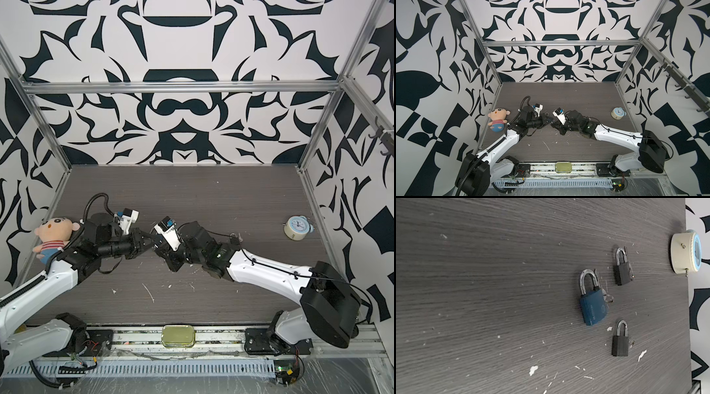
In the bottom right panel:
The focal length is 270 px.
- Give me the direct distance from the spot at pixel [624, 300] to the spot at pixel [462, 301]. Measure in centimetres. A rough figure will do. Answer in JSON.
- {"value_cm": 24}
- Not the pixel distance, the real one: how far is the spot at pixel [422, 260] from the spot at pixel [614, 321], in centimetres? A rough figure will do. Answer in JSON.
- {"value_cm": 24}
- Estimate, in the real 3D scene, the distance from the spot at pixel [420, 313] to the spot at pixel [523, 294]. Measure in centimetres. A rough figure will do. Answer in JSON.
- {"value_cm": 9}
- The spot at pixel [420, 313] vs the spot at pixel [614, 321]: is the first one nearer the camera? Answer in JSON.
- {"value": true}
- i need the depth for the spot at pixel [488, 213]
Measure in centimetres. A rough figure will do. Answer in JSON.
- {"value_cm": 26}
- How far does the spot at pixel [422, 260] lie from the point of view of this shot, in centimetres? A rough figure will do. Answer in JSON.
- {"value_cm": 22}
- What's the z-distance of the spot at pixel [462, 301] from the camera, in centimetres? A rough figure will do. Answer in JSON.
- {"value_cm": 24}
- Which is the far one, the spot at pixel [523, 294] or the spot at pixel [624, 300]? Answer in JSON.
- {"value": "spot at pixel [624, 300]"}
